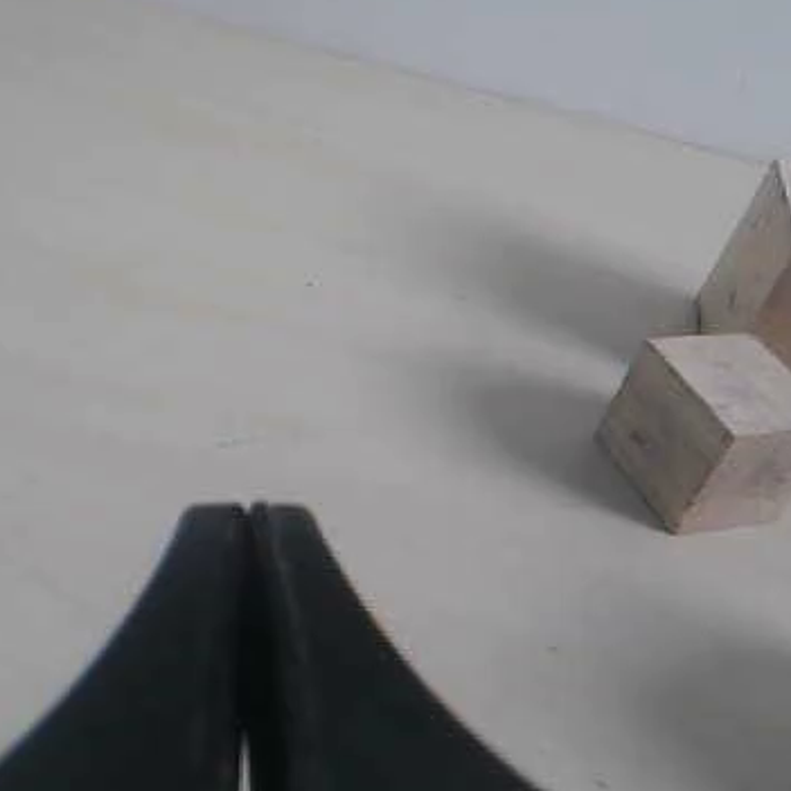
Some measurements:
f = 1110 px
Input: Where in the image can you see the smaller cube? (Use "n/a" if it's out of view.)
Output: (713, 429)
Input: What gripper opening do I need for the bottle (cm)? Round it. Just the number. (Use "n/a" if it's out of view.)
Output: n/a
